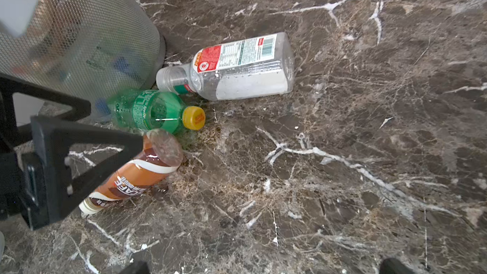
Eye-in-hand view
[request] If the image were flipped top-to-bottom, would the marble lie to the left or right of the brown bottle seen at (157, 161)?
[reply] right
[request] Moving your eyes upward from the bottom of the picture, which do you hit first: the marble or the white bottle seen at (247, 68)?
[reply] the marble
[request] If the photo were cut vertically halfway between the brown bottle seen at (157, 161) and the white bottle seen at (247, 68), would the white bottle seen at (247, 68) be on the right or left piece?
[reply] right
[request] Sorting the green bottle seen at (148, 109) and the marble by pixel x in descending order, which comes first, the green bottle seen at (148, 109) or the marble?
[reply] the marble
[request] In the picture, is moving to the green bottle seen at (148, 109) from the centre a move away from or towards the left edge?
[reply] towards
